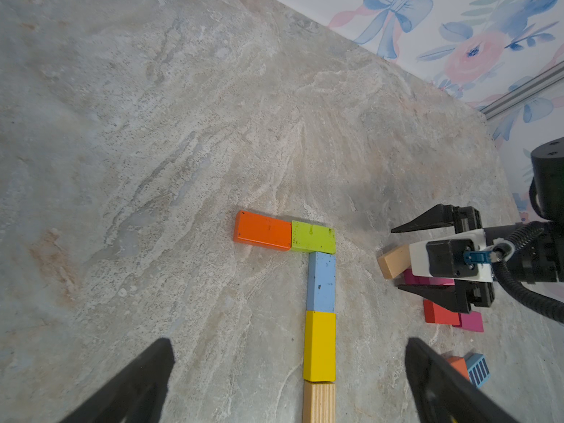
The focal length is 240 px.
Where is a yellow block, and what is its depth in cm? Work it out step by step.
Pixel: (320, 322)
Endpoints: (304, 346), (335, 346)
Size in pixels = 335 - 304 = 31 px
Actual size ~ 3.3 cm
Depth = focal length * actual size / size in pixels = 240 * 3.3 / 31 = 25.5 cm
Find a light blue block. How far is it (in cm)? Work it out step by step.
Pixel: (322, 261)
Endpoints: (307, 281), (334, 282)
Size in pixels = sqrt((334 - 307)**2 + (282 - 281)**2) = 27 px
Actual size ~ 3.2 cm
Depth = focal length * actual size / size in pixels = 240 * 3.2 / 27 = 28.4 cm
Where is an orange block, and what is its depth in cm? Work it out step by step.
Pixel: (262, 231)
Endpoints: (235, 225), (291, 236)
Size in pixels = sqrt((291 - 235)**2 + (236 - 225)**2) = 57 px
Actual size ~ 6.3 cm
Depth = focal length * actual size / size in pixels = 240 * 6.3 / 57 = 26.5 cm
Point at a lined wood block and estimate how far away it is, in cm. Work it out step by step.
Pixel: (320, 393)
Endpoints: (303, 401), (335, 401)
Size in pixels = 335 - 303 = 32 px
Actual size ~ 3.2 cm
Depth = focal length * actual size / size in pixels = 240 * 3.2 / 32 = 24.0 cm
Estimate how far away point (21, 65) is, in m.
0.210
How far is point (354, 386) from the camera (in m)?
0.273
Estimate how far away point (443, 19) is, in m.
0.499
